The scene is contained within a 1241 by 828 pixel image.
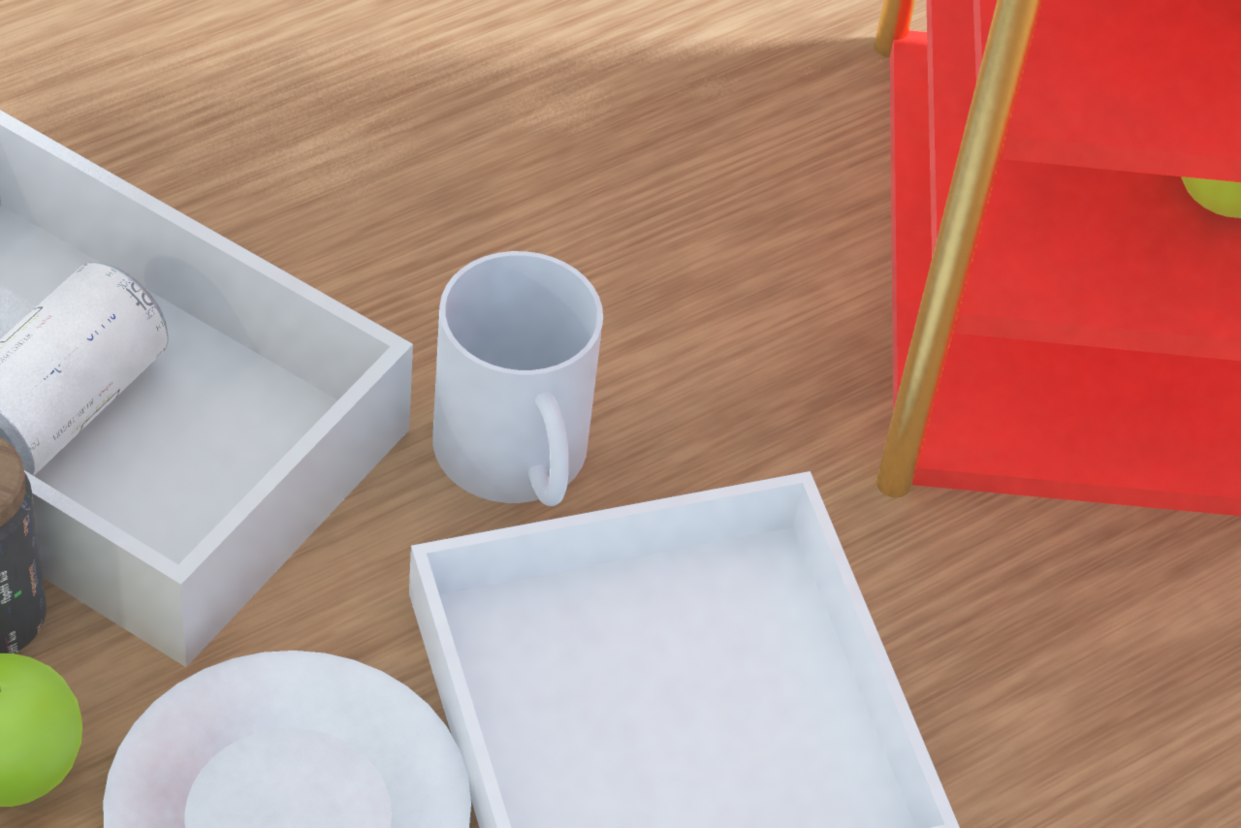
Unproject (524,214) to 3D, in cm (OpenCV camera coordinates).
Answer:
(-5.8, -12.1, 171.1)

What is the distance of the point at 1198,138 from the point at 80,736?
2.069ft

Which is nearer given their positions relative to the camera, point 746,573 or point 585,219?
point 746,573

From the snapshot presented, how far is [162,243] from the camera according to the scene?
63.10 inches

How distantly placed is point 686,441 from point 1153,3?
36.2 cm

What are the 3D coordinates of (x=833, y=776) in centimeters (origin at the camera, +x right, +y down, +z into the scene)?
(11.1, 18.9, 147.4)

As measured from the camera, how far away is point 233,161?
1.719 meters

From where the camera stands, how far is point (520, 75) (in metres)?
1.787

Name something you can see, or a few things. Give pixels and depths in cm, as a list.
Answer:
- can (75, 359): 153.0 cm

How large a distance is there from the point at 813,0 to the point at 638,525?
1.570 ft

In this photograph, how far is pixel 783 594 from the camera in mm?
1545

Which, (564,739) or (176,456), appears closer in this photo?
(564,739)

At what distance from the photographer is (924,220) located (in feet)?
5.624

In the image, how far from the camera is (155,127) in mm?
1731

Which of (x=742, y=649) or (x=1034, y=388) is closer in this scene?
(x=742, y=649)

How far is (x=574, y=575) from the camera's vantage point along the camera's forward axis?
1.541 m

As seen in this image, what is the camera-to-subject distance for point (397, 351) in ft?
5.042

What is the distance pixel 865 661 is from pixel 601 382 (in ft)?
0.816
